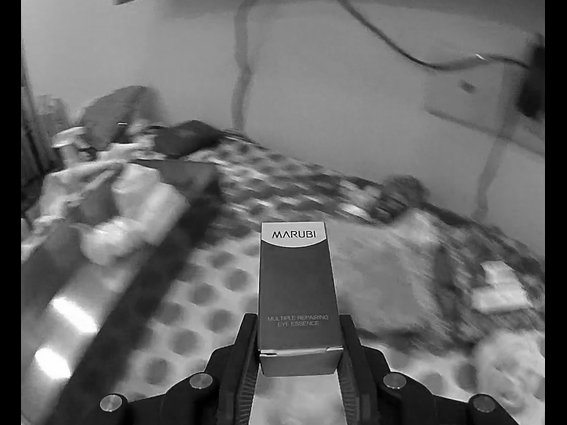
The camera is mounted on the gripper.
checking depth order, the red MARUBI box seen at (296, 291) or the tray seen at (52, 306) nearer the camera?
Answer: red MARUBI box
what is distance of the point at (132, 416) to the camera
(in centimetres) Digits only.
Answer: 6.2
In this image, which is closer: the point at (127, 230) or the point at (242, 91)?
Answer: point at (127, 230)
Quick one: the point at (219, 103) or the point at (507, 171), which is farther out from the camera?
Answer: point at (219, 103)
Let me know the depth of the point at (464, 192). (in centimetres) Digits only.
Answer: 32.4
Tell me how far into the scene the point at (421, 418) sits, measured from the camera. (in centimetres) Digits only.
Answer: 5.5
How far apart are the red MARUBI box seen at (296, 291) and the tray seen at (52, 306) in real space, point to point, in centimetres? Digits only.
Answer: 29.2
